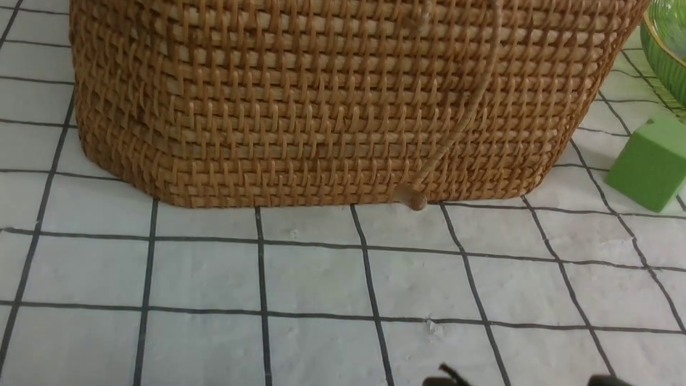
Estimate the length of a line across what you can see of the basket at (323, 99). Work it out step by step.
Physical span: about 23.8 cm
Edge pixels: (74, 100), (592, 100)
Span in pixels = 592 - 74 = 518 px
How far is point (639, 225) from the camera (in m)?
0.34
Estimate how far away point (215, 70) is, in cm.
25.1
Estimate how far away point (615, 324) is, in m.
0.29
